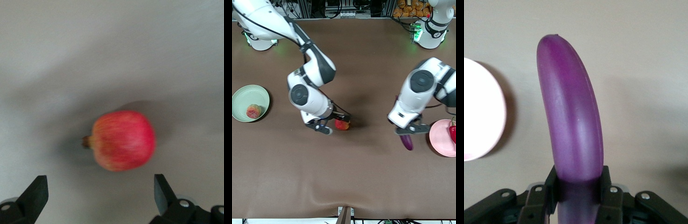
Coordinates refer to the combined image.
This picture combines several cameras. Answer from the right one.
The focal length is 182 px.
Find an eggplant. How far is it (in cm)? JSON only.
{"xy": [572, 121], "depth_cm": 11.7}
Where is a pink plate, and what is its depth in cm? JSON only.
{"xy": [474, 112], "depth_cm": 35.5}
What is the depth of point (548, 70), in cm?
11.9
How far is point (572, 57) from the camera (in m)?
0.124
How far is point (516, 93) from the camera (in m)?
0.349
